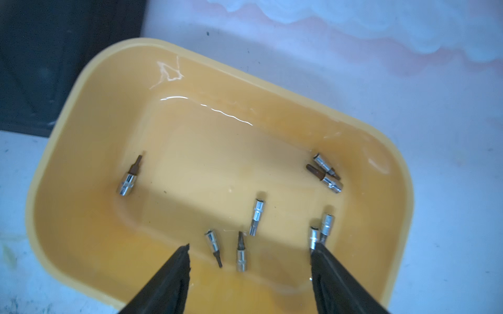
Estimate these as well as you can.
I'm aiming for the shallow yellow plastic storage box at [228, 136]: left or right from here?
Answer: Left.
How deep is the shallow yellow plastic storage box relative to the fingertips, in the gripper's pointing direction in centimeters?
Answer: 10.5 centimetres.
wrist camera vertical offset from the tool axis to the shallow yellow plastic storage box
Answer in centimeters.
Answer: 2.2 centimetres up.
